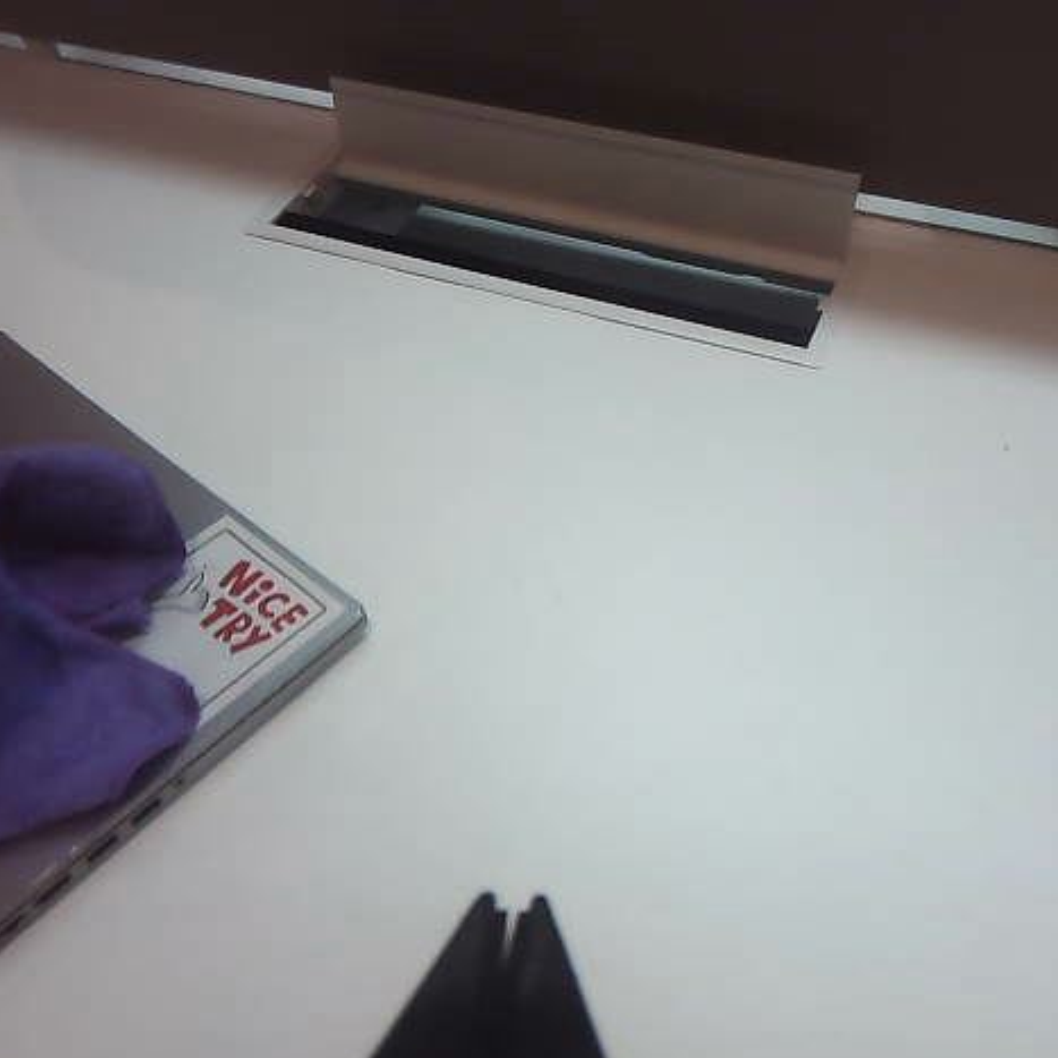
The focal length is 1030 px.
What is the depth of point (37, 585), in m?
0.450
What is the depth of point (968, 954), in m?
0.388
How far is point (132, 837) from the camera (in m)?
0.426
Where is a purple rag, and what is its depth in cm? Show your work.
Pixel: (16, 721)
Endpoints: (36, 449), (36, 825)
Size in the image = 825 − 449 = 376 px
Physical size ≈ 14.7 cm
Distance from the camera = focal length × physical size ÷ size in the image = 1030 × 14.7 ÷ 376 = 40.3 cm
